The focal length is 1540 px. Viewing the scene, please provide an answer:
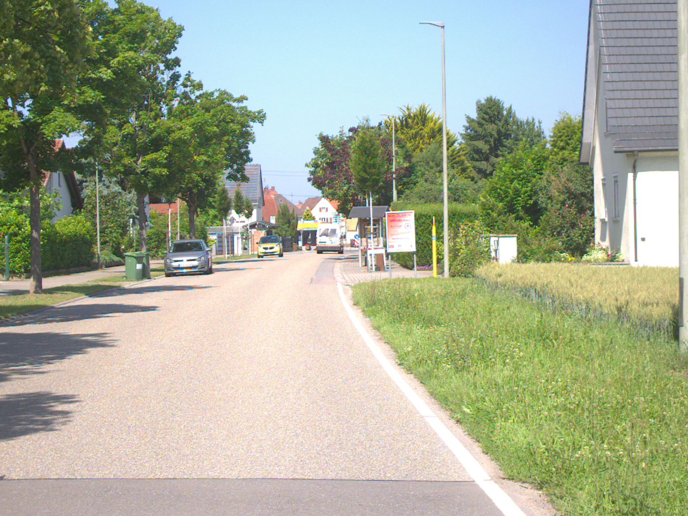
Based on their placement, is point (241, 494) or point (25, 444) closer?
point (241, 494)

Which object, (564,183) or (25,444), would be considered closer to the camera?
(25,444)

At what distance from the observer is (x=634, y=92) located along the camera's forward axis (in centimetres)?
4896

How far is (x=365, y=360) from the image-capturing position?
18503mm

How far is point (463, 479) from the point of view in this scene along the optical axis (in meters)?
9.69

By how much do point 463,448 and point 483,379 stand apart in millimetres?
2439

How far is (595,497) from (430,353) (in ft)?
30.5

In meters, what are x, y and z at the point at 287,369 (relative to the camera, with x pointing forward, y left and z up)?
(16.94, 0.63, -1.22)

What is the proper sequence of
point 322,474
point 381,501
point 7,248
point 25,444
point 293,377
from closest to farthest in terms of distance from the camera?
point 381,501
point 322,474
point 25,444
point 293,377
point 7,248

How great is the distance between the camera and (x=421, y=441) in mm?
11363

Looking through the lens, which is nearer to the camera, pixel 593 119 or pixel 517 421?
pixel 517 421

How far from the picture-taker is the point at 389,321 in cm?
2517

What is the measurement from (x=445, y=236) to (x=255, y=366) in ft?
137

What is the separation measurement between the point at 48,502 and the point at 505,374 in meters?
6.22

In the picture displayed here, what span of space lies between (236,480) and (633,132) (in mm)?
40085

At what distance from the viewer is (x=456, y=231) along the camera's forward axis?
58.8 m

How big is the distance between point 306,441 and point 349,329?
12.9 metres

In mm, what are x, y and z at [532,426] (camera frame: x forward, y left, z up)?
(10677, -1307, -1160)

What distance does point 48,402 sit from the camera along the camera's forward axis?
13647 millimetres

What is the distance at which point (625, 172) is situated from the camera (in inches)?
2016

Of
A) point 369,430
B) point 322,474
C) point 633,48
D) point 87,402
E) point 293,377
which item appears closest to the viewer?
point 322,474

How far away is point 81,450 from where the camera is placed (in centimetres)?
1063

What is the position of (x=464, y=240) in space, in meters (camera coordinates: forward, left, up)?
(51.78, -4.04, 0.58)
